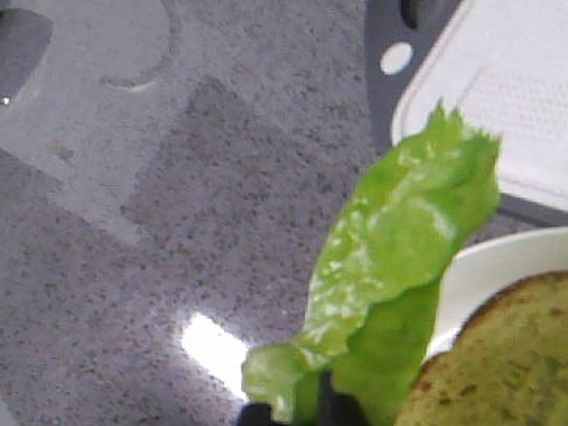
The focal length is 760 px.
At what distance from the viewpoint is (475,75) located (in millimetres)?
299

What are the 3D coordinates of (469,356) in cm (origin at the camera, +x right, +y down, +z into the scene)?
(4.9, 3.8, 20.3)

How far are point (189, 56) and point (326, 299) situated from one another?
1.280 ft

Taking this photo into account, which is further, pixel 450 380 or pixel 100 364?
pixel 100 364

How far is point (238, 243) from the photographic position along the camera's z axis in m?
0.361

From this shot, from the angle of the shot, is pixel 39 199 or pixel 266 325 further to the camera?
pixel 39 199

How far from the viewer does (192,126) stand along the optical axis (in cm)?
44.9

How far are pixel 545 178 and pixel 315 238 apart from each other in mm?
105

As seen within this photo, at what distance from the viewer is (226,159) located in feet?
1.329

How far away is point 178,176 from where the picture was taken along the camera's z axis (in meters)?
0.431

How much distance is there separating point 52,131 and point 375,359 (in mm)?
524

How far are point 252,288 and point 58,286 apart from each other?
0.177 metres

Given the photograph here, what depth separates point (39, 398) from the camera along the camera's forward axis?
0.414 meters

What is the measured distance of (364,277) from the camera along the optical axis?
129 mm

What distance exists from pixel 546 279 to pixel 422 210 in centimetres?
8.7

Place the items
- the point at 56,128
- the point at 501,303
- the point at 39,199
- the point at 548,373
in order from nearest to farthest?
1. the point at 548,373
2. the point at 501,303
3. the point at 39,199
4. the point at 56,128

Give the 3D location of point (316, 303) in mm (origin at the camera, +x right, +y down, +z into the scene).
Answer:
(6, 16, 132)

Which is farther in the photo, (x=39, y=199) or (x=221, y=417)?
(x=39, y=199)

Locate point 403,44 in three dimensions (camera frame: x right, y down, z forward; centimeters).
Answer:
(5.2, -7.3, 33.8)

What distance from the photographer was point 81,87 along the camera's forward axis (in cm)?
60.1

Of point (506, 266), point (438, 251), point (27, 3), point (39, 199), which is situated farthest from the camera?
point (27, 3)

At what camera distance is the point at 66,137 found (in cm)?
57.3

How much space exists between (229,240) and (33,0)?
0.572m
